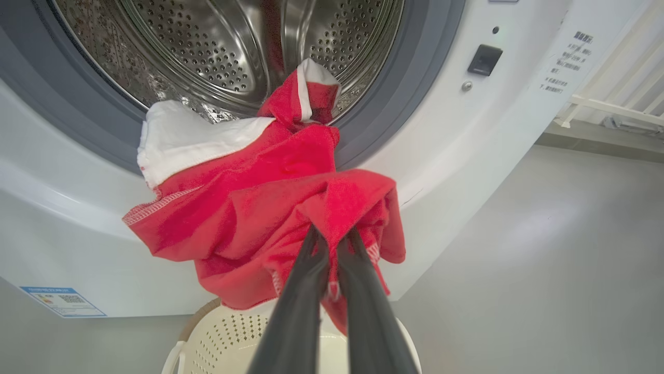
Q: What's the camera depth reading for pixel [106, 222]?
1) 244mm
2) 115mm
A: 1
Q: quick check: pixel [490, 338] or pixel [344, 145] closer to cam?
1) pixel [344, 145]
2) pixel [490, 338]
A: 1
Q: Pixel [490, 338] to pixel [106, 222], how far?
1) 6494mm
2) 1441mm
3) 3059mm
4) 679mm
A: 4
